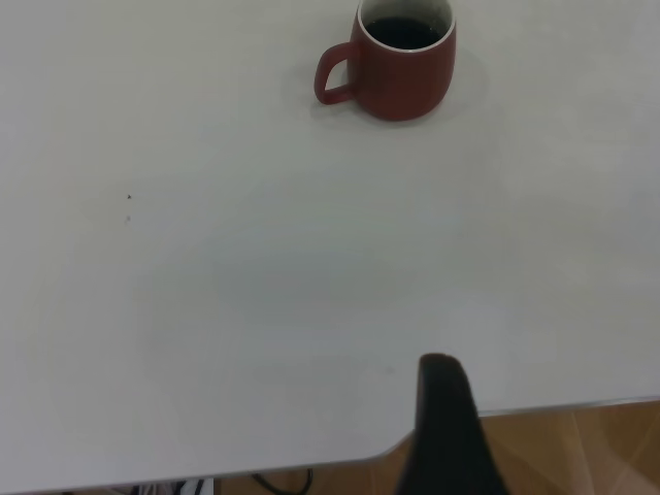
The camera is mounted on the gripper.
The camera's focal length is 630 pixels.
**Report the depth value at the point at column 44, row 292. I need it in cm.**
around 51.9 cm

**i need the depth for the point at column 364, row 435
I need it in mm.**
around 458 mm

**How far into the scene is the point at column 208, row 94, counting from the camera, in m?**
around 0.605 m

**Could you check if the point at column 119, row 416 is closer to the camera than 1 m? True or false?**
true

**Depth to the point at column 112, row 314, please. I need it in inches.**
around 20.0 in

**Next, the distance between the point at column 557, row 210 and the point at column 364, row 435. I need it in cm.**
around 24.8 cm

